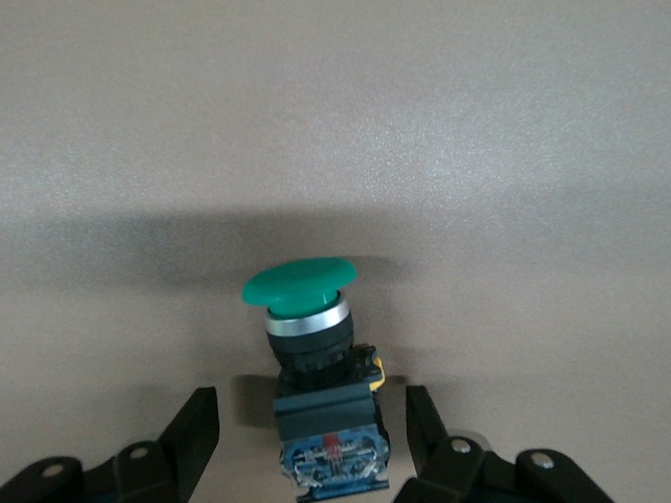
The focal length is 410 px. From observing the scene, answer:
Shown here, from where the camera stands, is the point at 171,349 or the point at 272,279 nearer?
the point at 272,279

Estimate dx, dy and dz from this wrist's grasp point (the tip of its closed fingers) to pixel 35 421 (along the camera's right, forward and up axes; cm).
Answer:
(-11.3, 0.1, -0.9)

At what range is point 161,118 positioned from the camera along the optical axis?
147mm

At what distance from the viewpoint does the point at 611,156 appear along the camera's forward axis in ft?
0.470

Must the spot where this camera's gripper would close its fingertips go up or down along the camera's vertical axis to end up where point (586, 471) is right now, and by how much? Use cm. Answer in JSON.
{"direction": "down", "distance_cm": 2.7}

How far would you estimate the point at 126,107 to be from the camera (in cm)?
14.7

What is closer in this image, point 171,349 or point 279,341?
point 279,341

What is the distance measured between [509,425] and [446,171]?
10.2 cm

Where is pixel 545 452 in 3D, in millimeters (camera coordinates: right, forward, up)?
(53, 102, -51)

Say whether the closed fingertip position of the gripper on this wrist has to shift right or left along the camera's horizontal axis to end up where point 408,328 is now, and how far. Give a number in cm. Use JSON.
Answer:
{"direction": "right", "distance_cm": 3.7}

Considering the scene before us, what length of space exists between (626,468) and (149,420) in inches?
7.50

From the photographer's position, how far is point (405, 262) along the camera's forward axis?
5.93 inches

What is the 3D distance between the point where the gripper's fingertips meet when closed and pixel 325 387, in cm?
3.9

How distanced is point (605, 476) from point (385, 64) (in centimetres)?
17.9

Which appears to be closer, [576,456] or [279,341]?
[279,341]

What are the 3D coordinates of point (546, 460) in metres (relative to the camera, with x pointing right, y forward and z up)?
(0.051, 0.099, -0.051)

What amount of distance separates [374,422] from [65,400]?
12.7 centimetres

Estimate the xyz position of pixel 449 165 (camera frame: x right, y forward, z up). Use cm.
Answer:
(4.0, 14.6, 3.2)

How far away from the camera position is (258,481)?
0.164 metres

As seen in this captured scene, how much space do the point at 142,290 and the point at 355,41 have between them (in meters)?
0.122

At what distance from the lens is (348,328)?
5.26 inches

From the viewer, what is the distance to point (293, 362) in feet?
0.425

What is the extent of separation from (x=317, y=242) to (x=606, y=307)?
0.364 feet

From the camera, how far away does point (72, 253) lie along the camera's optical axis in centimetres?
15.5

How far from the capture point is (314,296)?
0.129 m
